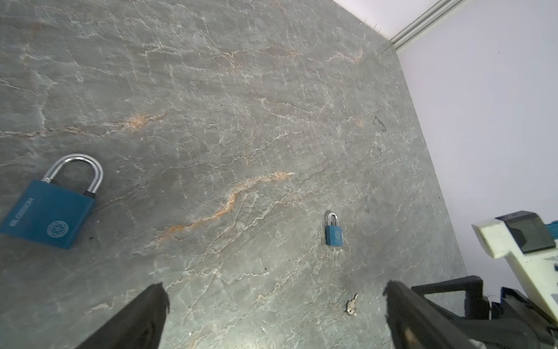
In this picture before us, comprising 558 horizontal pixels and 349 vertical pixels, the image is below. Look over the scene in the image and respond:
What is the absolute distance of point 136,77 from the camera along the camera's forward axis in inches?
8.29

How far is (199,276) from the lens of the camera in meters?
0.199

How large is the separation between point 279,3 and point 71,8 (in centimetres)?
30.7

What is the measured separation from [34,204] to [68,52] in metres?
0.126

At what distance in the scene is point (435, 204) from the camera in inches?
21.65

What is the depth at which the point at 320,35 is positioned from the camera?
44.0 centimetres

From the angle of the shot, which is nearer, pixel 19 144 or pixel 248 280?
pixel 19 144

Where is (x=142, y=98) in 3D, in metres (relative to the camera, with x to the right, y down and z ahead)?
(-0.133, -0.069, 0.209)

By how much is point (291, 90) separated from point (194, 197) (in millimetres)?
217

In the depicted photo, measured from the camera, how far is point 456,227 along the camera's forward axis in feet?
1.923

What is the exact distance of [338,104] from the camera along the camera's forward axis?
0.411 meters

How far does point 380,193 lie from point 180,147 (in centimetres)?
35.0

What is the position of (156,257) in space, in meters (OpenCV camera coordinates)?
(-0.103, 0.065, 0.183)

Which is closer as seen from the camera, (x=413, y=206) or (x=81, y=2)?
(x=81, y=2)

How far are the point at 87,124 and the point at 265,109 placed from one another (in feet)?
0.630

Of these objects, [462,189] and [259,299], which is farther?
[462,189]

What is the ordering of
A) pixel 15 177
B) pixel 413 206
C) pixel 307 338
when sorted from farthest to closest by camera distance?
pixel 413 206
pixel 307 338
pixel 15 177

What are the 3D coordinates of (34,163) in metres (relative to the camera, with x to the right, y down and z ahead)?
(-0.178, -0.008, 0.154)

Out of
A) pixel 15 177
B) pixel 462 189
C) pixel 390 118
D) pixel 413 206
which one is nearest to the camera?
pixel 15 177

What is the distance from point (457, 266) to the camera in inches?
20.76

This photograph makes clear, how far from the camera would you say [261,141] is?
28.1 cm

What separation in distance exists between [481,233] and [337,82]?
0.314 meters

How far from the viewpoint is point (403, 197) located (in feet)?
1.519
